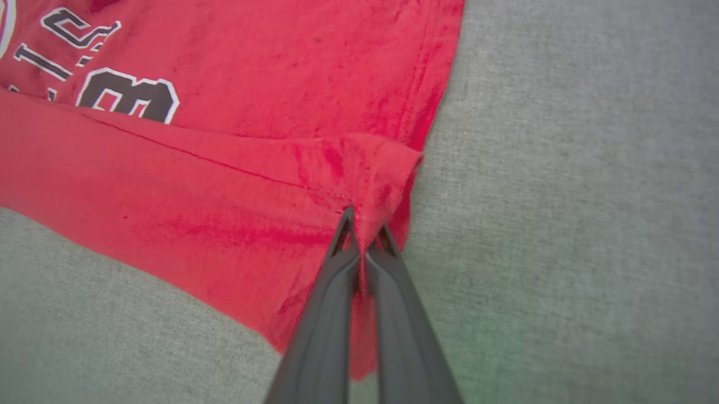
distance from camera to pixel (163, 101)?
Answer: 15.3 centimetres
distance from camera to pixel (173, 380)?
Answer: 12.2 centimetres
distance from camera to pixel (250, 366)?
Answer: 11.7 centimetres
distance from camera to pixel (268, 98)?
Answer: 14.3 centimetres
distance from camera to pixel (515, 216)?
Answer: 11.2 centimetres
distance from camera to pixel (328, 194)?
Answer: 12.1 centimetres
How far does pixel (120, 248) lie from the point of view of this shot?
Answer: 13.9 centimetres
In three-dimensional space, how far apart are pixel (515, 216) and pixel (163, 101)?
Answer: 19.2 centimetres
